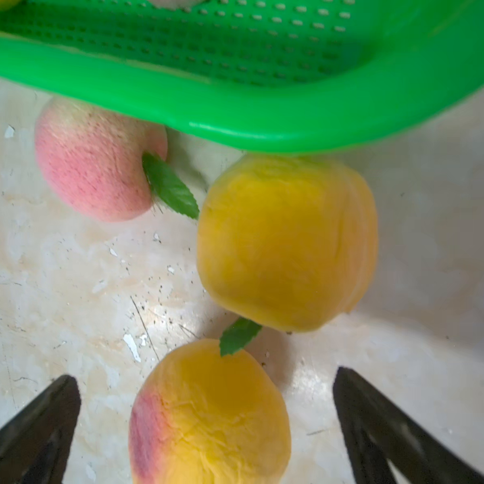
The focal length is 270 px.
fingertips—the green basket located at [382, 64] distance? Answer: roughly 10.4 cm
